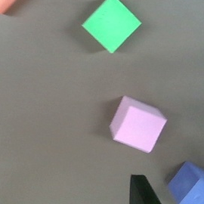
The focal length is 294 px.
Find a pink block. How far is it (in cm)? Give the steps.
Location: (139, 125)
Endpoints: (115, 115), (158, 135)
Size in pixels = √((158 − 115)² + (135 − 115)²) = 47 px
Actual size ≈ 7.7 cm
Depth = focal length × actual size / size in pixels = 294 × 7.7 / 47 = 48.2 cm
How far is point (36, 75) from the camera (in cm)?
50.7
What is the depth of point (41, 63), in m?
0.502
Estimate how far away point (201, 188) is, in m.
0.467
